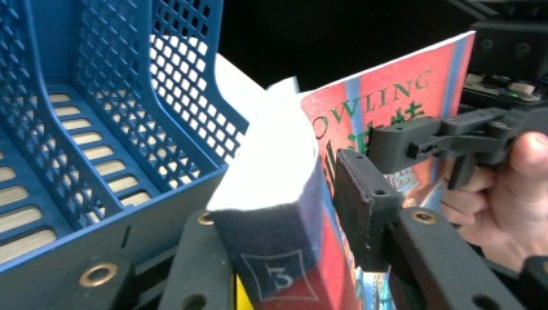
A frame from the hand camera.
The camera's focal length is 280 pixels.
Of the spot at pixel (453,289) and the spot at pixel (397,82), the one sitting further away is the spot at pixel (397,82).
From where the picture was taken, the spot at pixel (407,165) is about 14.5 centimeters away.
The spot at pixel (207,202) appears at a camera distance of 24.1 centimeters.
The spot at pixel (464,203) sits 19.6 centimeters from the camera.
